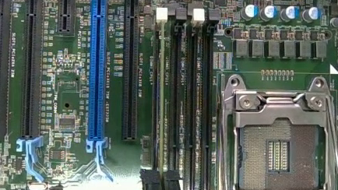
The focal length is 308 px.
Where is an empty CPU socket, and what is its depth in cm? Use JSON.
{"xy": [278, 147], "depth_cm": 19.5}
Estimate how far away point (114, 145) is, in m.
0.194
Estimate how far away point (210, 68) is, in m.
0.195
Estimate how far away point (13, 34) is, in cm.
19.5
